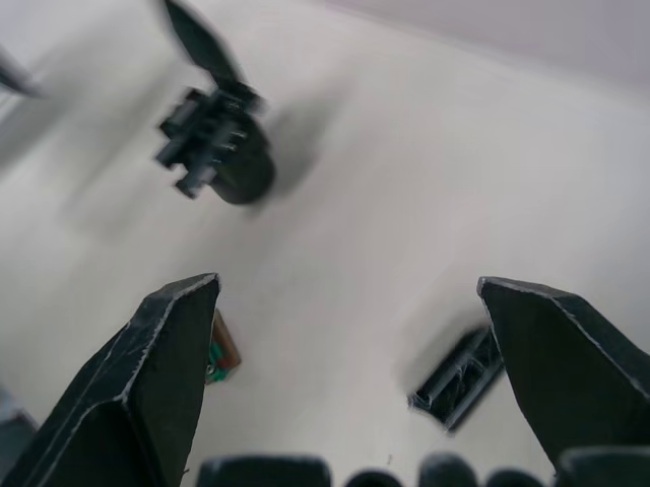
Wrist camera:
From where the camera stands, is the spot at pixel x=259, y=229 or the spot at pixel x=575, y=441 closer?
the spot at pixel x=575, y=441
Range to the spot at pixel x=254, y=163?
25.4 cm
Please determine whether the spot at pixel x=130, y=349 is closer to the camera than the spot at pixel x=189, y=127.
yes
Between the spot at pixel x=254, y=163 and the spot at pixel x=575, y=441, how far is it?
22.3 cm
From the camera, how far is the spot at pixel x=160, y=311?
7.2 cm
